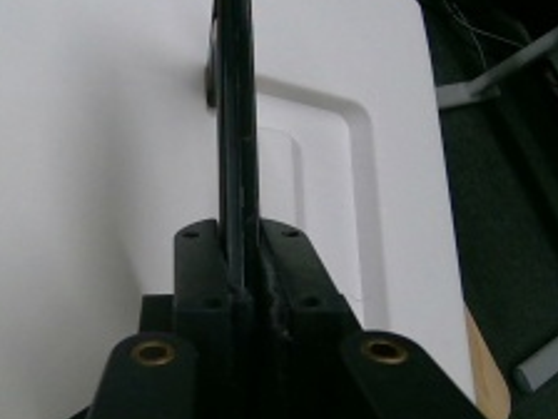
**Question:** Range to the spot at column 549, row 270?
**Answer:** 1633 millimetres

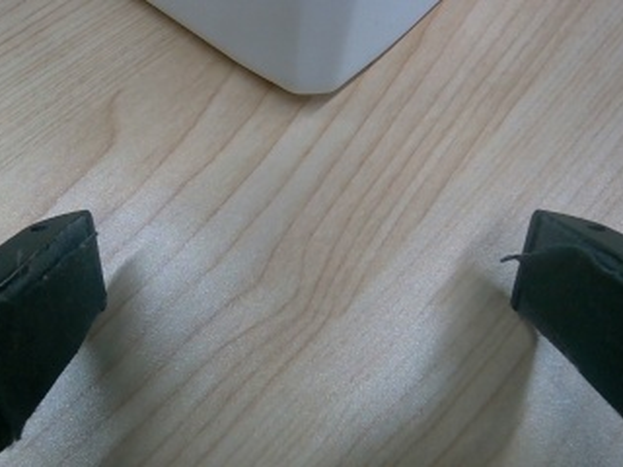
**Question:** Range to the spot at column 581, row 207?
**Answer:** 115 millimetres

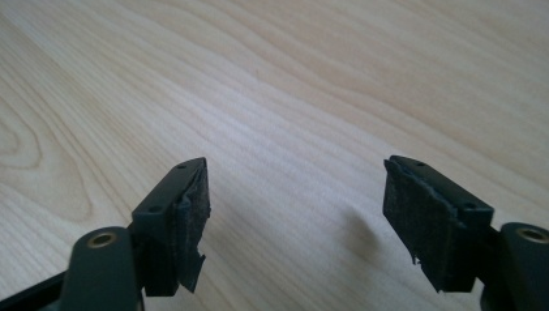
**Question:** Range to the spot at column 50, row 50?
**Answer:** 153 millimetres

